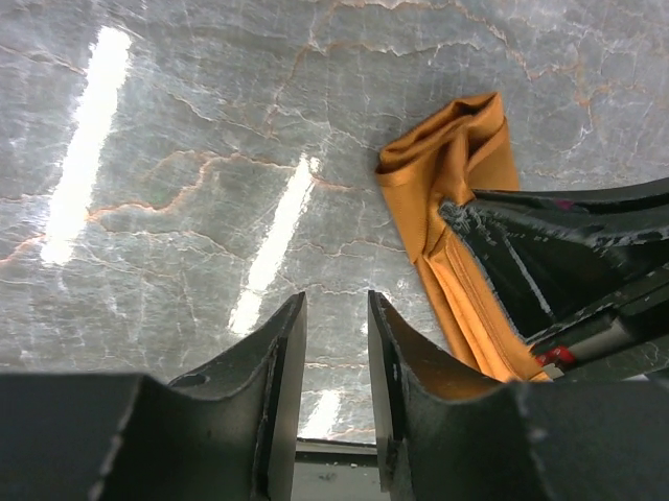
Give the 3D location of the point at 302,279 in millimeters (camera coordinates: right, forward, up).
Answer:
(-23, 250, -16)

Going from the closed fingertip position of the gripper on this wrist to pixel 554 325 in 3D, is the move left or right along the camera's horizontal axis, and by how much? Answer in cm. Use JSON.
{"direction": "right", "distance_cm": 9.4}

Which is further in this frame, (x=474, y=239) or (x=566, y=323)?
(x=474, y=239)

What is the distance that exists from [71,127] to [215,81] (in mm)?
67

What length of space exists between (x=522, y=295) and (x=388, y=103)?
4.80 inches

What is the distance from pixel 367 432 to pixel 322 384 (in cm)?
7.0

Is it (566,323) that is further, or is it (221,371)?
(566,323)

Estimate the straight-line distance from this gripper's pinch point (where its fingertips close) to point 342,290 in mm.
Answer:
114

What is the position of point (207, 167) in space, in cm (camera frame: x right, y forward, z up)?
(-6.7, 20.6, 4.3)

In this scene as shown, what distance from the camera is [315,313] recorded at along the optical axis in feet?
0.865

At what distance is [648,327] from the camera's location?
0.143 m

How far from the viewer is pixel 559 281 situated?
174mm

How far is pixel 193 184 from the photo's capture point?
0.681 feet

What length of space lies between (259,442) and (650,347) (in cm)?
13.7

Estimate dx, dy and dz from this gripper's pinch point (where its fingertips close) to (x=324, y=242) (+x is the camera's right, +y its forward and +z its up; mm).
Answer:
(-8, 96, 24)

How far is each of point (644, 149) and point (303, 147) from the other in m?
0.260

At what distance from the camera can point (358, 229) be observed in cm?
24.9

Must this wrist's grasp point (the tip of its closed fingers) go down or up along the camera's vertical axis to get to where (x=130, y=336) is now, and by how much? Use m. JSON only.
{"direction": "down", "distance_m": 0.029}

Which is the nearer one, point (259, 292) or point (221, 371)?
point (221, 371)

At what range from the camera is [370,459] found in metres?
0.344

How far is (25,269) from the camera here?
0.198m

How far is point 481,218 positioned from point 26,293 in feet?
0.747

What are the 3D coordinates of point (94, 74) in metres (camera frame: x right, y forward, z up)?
(-0.107, 0.176, 0.077)

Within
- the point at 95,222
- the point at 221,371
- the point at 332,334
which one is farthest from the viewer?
the point at 332,334

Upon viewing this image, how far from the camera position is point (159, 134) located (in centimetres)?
19.3

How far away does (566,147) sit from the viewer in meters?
0.276

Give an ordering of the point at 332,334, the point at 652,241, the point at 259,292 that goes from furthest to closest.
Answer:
the point at 332,334 > the point at 259,292 > the point at 652,241
